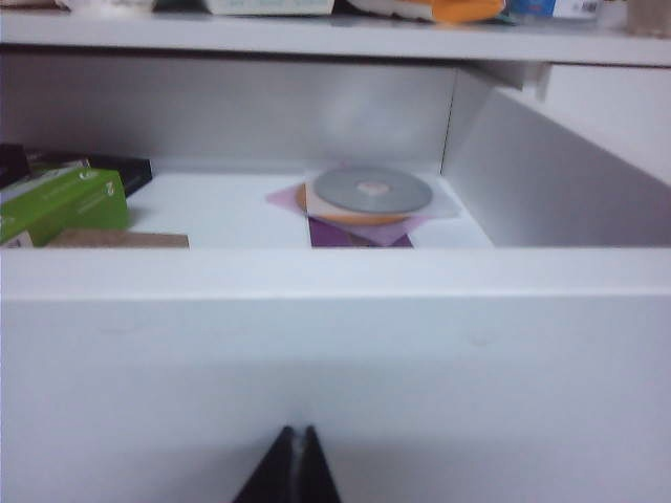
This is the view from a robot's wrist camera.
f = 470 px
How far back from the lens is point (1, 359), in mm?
83 mm
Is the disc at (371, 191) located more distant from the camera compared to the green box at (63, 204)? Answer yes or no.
yes
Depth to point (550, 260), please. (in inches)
3.7 in
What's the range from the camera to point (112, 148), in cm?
48.5 cm
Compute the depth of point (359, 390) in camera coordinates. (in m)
0.091 m
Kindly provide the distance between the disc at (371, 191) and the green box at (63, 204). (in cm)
25.5 cm
